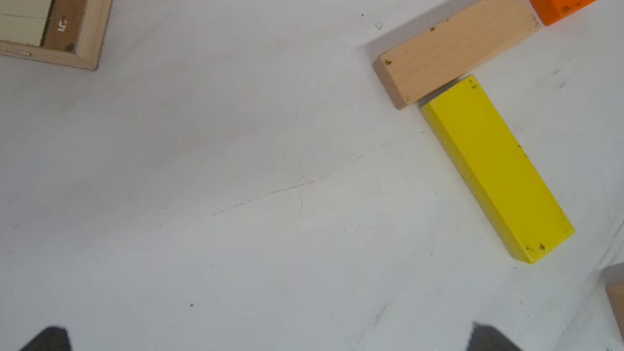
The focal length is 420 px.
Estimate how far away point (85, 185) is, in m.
0.219
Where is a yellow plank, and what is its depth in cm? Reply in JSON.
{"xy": [504, 180], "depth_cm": 21.0}
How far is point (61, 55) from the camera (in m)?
0.208
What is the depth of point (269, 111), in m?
0.229
